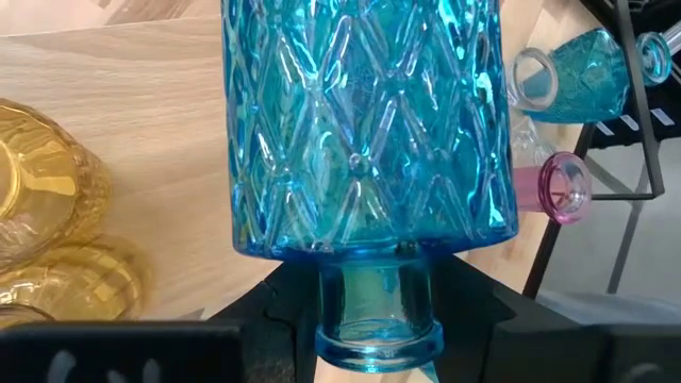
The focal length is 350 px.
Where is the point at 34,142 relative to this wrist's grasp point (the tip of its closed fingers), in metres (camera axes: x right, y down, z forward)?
(-0.134, -0.040, 0.027)

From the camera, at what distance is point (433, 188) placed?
0.066m

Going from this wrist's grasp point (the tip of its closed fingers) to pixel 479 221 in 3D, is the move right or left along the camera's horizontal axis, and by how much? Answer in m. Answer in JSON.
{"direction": "right", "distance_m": 0.018}

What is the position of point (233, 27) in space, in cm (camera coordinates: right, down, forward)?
(-2.3, -3.5, 7.2)

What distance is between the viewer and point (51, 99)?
0.209 m

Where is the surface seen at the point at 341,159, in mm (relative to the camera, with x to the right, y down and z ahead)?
(0, -7, 64)

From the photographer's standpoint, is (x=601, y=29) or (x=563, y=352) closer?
(x=563, y=352)

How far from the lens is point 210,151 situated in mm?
241

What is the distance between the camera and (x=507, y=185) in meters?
0.076

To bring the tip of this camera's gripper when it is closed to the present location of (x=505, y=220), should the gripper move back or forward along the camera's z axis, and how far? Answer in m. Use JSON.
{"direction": "back", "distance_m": 0.035}

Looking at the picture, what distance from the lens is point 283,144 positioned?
0.213 ft

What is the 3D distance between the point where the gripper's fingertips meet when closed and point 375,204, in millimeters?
48

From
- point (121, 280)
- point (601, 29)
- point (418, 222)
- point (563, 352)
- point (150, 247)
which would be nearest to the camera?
point (563, 352)

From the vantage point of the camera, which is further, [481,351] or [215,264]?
[215,264]

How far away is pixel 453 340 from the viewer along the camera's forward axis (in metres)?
0.077

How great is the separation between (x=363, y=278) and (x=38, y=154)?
145mm

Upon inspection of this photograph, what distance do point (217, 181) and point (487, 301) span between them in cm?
21.4

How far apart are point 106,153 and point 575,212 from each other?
27.1 centimetres

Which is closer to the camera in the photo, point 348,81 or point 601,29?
point 348,81

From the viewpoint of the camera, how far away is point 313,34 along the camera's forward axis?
64mm

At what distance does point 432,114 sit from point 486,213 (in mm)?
23

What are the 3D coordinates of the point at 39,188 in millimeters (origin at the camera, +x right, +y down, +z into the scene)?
(-119, -2, 134)

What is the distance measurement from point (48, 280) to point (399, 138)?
0.590 feet

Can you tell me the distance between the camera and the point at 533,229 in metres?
0.414

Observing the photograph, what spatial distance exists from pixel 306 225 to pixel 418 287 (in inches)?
1.22

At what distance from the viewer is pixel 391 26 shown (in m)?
0.065

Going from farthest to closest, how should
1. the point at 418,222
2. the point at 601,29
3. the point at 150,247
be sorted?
the point at 601,29 → the point at 150,247 → the point at 418,222
